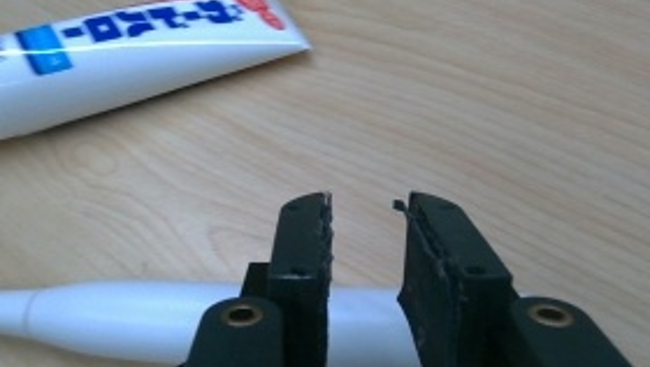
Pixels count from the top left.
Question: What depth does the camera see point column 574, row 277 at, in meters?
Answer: 0.16 meters

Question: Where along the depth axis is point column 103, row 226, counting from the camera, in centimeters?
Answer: 19 centimeters

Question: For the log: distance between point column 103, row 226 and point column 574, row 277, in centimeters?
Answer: 17 centimeters

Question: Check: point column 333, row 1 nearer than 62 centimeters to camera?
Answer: Yes

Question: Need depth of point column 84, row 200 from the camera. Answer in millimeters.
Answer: 196 millimeters

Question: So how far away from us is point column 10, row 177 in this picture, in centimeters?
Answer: 21 centimeters

